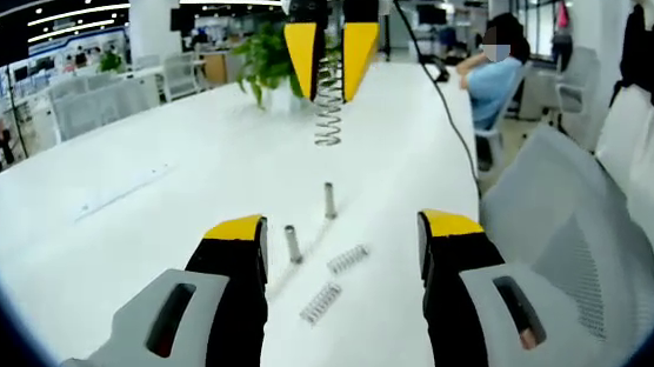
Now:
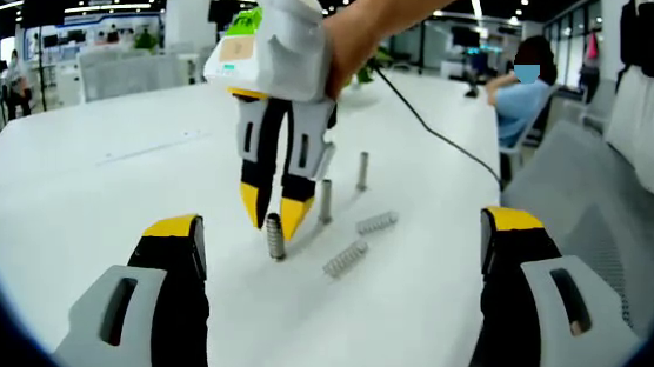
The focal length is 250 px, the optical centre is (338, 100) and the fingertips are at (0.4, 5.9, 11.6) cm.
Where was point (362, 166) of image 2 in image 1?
[327, 197]
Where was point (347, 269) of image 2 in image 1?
[323, 311]
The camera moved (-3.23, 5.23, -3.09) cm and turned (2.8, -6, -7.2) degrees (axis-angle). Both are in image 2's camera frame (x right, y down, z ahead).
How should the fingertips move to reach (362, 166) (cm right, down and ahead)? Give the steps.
Match in image 1: (327, 197)
Lens distortion: too large to triangulate
Estimated depth ≈ 34.7 cm
Right of the camera ≈ 3.5 cm
Down from the camera ≈ 9.5 cm
Offset = (right, down, depth) − fingertips = (3.5, 9.5, 34.7) − (0.4, 5.9, 11.6) = (3.1, 3.6, 23.1) cm
Between the fingers? no
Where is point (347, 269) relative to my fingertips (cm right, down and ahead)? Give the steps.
Match in image 1: (323, 311)
Lens distortion: too large to triangulate
Estimated depth ≈ 20.6 cm
Right of the camera ≈ 0.9 cm
Down from the camera ≈ 16.7 cm
Offset = (right, down, depth) − fingertips = (0.9, 16.7, 20.6) − (0.4, 5.9, 11.6) = (0.5, 10.8, 9.0) cm
Between the fingers? no
